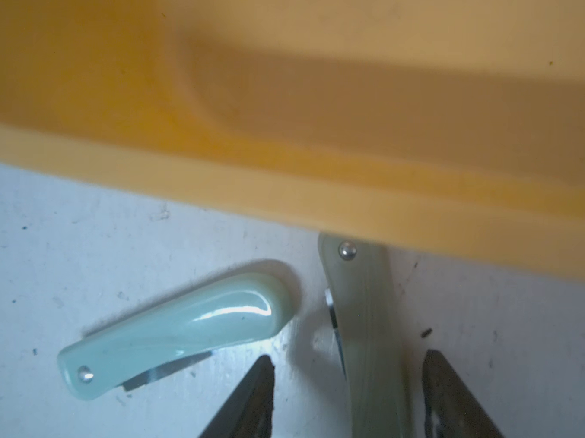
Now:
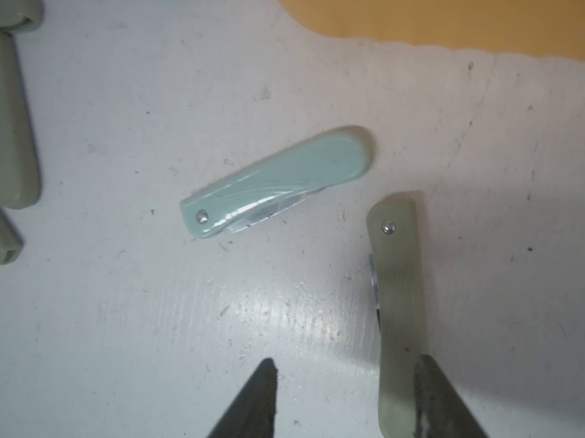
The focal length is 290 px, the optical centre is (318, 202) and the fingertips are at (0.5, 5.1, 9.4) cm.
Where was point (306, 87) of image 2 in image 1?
[213, 206]
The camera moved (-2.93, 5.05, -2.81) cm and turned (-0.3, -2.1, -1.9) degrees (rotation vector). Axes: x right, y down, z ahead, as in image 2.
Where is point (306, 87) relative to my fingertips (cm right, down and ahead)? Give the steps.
In image 1: (213, 206)
Lens distortion: small
Corrected for the turn = (213, 206) rotated by (0.3, 2.1, 1.9) degrees = (225, 201)
Parallax in y = 201 - 87 = 114 px
Pixels from centre = 201 - 202 = -1 px
Depth = (focal length * move down - pixels from centre * move ahead) / parallax = (290 * 5.05 - (-1) * (-2.81)) / 114 = (1464.5 - 2.81) / 114 = 1461.69 / 114 = 12.8 cm
Right of the camera ≈ -0.5 cm
Down from the camera ≈ -4.7 cm
From the fingertips = (right, down, depth) - fingertips = (-0.5, -4.7, 12.8) - (0.5, 5.1, 9.4) = (-1.0, -9.8, 3.4) cm
Would closing now pinch that exact spot? no
